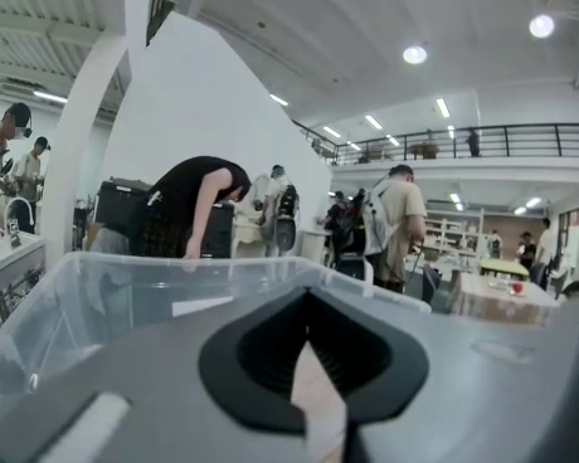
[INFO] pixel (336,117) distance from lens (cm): 764.5
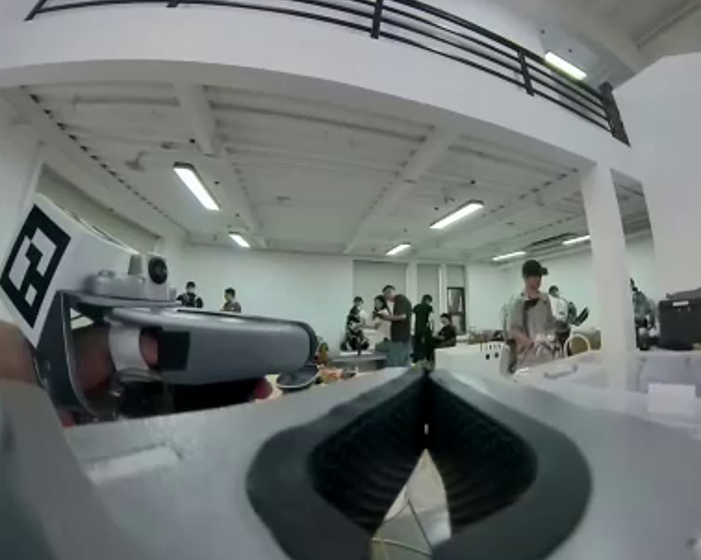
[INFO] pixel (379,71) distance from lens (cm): 145.1
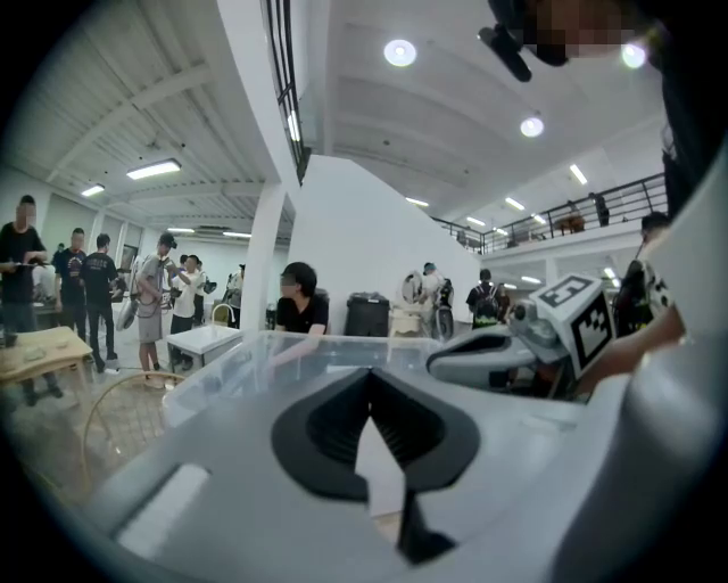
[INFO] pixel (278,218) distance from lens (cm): 202.6
